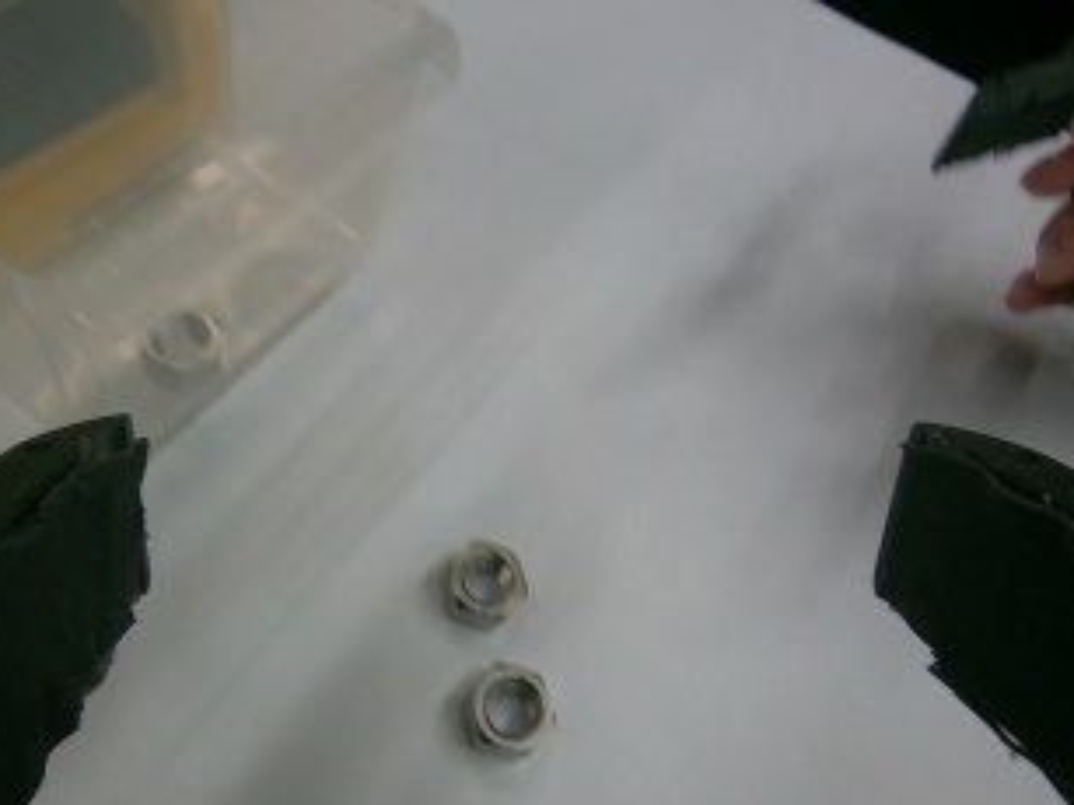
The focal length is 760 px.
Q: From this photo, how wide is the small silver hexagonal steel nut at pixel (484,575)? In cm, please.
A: A grasp on the small silver hexagonal steel nut at pixel (484,575) requires a jaw opening of about 2.1 cm.
